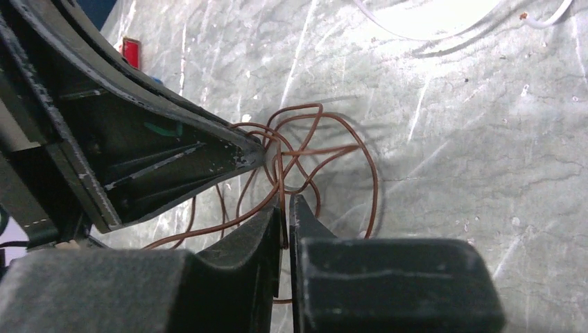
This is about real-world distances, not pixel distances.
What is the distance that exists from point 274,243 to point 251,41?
0.447ft

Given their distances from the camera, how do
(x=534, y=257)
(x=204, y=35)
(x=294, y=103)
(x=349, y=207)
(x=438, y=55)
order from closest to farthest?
(x=534, y=257)
(x=438, y=55)
(x=349, y=207)
(x=294, y=103)
(x=204, y=35)

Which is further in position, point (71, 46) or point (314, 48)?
point (314, 48)

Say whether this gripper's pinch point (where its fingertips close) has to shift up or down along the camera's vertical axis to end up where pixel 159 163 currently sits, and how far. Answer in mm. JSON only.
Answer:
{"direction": "up", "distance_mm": 19}

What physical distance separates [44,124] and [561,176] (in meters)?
0.174

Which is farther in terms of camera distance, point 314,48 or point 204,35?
point 204,35

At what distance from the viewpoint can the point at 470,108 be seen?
0.111m

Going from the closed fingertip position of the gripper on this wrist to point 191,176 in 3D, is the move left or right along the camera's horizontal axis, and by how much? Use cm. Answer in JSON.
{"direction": "left", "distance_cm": 5.0}

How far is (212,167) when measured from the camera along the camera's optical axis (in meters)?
0.159

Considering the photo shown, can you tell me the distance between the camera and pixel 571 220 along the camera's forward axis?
92 millimetres

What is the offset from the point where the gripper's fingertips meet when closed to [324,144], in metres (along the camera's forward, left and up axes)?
(0.004, -0.019, 0.029)

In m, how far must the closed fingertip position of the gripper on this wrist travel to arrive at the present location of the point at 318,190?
0.017

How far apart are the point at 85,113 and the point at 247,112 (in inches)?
3.58

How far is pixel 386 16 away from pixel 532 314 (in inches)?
4.98

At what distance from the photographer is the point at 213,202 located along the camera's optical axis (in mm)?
213

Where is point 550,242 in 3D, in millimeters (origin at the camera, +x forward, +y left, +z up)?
(95, -80, -25)

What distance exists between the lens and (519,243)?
0.330 feet

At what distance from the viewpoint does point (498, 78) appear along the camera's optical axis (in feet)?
0.347

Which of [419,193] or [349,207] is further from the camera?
[349,207]

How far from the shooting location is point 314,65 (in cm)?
15.9

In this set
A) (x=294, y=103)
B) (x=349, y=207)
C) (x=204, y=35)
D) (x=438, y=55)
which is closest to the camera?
(x=438, y=55)

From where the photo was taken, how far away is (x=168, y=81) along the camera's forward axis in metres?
0.262

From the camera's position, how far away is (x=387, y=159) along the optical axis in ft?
0.432

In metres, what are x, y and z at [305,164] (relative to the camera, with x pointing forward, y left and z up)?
(0.161, -0.003, 0.000)

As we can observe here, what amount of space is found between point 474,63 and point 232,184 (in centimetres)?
15.0

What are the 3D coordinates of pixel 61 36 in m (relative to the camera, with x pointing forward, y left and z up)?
(0.100, 0.080, 0.043)

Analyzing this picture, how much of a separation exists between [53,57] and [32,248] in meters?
0.071
